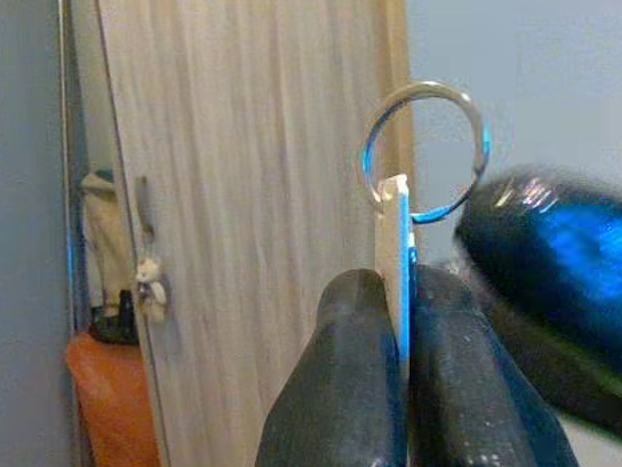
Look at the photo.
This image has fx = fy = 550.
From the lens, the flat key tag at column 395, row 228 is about 82mm away.
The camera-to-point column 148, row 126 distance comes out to 859mm.
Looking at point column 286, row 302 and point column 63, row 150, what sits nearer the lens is point column 286, row 302.
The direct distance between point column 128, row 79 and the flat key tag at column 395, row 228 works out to 853mm.
